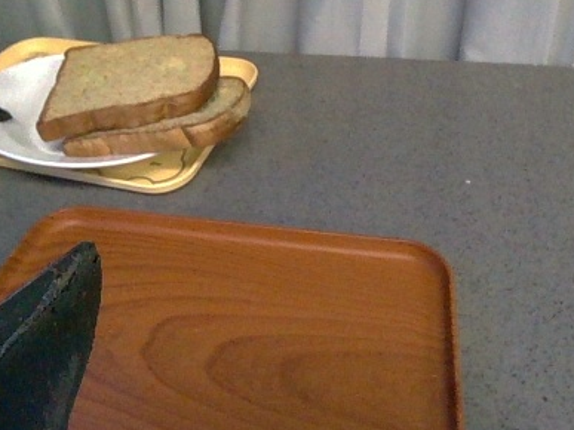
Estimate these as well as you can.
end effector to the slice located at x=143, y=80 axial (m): 0.358
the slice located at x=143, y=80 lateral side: left
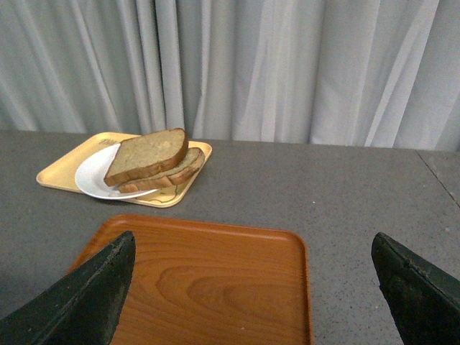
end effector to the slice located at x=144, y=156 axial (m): 0.361
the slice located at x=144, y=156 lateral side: left
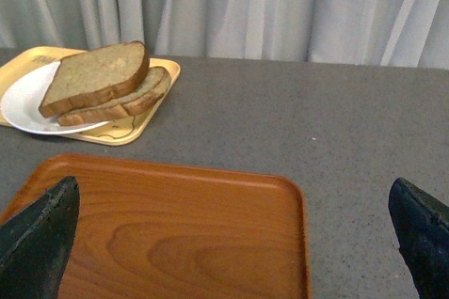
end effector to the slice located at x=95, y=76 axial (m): 0.364
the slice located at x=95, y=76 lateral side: left
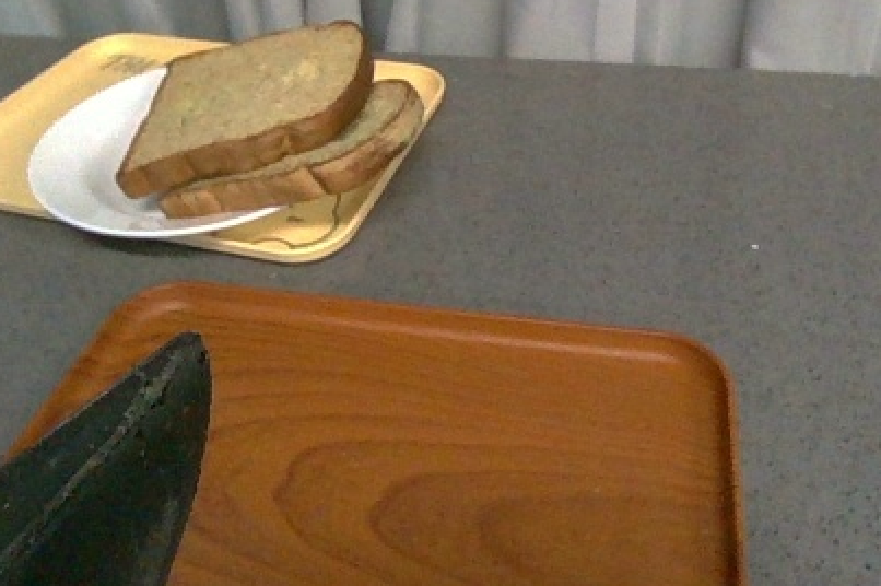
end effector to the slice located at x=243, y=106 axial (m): 0.363
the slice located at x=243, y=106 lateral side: left
